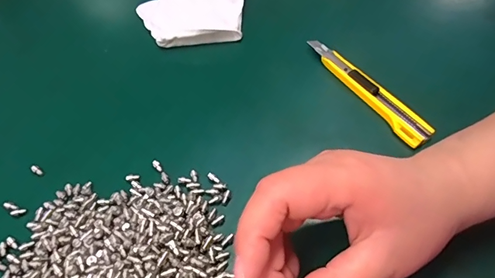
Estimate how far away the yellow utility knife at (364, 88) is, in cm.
33.7
